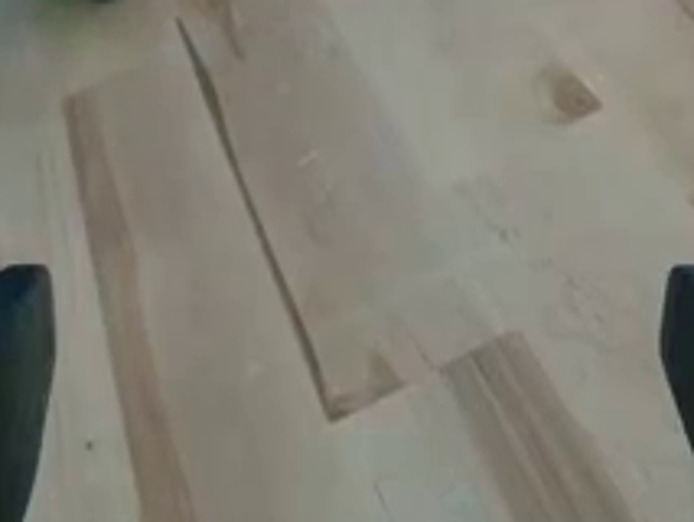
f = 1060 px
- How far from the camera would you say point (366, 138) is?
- about 27.6cm
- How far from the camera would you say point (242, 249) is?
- about 26.8cm
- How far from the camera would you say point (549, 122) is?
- about 25.7cm
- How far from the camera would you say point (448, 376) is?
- about 22.5cm
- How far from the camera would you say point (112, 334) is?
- about 26.5cm
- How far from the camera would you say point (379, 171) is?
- about 26.8cm
